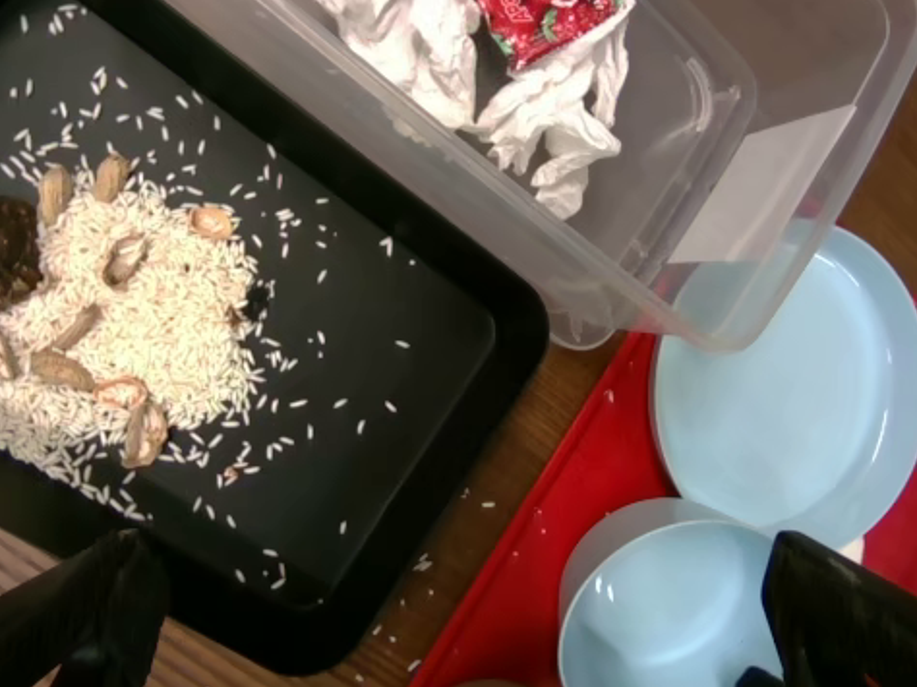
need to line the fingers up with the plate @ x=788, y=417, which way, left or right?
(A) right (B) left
A
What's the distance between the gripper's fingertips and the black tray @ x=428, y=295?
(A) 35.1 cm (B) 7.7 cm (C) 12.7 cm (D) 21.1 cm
D
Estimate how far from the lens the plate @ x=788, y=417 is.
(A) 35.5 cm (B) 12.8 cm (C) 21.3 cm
A
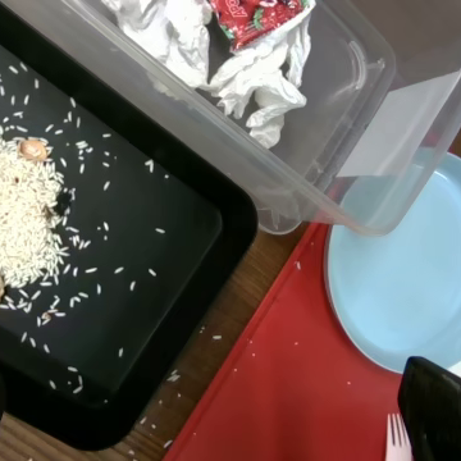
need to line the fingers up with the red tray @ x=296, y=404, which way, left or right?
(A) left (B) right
B
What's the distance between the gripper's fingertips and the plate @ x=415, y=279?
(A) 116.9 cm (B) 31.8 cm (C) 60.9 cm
B
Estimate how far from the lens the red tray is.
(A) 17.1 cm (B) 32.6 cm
B
